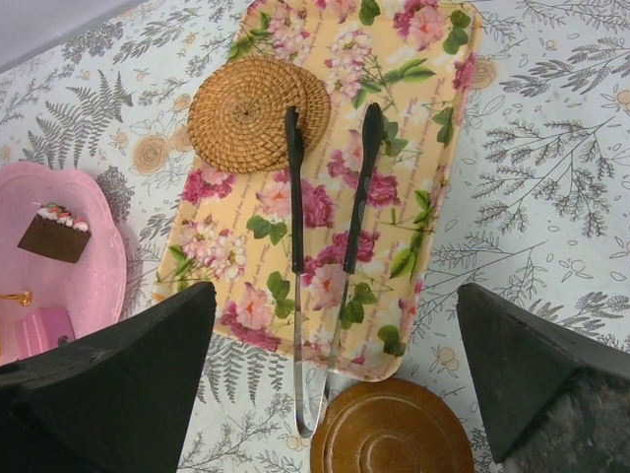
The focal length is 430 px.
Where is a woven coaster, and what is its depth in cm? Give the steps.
Location: (245, 96)
Opposite edges: (189, 114), (329, 114)
Apparent size = 329 − 189 = 140 px
Real size ≈ 12.4 cm
Depth = focal length × real size ÷ apparent size = 430 × 12.4 ÷ 140 = 38.1 cm
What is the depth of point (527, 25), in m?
0.33
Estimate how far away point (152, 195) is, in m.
0.39
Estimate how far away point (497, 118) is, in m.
0.32
